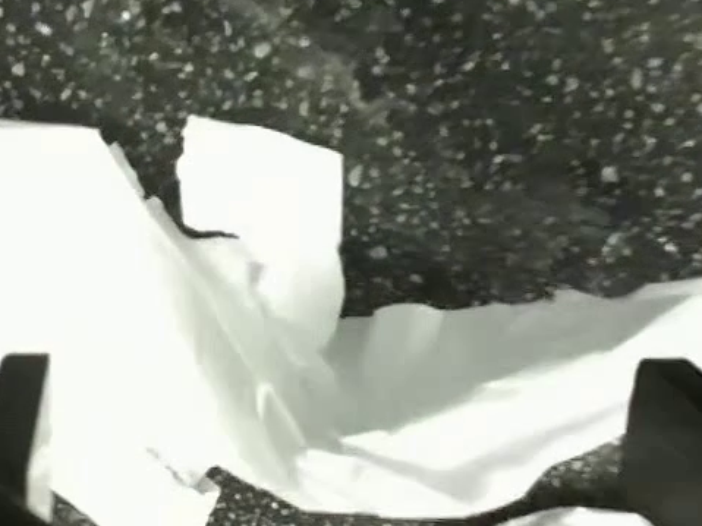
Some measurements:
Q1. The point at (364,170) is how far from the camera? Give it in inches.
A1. Around 9.5 in.

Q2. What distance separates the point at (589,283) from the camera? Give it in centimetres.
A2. Around 25.7 cm.

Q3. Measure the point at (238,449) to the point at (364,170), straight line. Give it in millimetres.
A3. Around 69 mm.

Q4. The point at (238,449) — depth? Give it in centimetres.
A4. Around 24.7 cm.

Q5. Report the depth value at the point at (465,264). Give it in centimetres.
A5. Around 25.5 cm.

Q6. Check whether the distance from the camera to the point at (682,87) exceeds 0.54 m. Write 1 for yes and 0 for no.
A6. 0

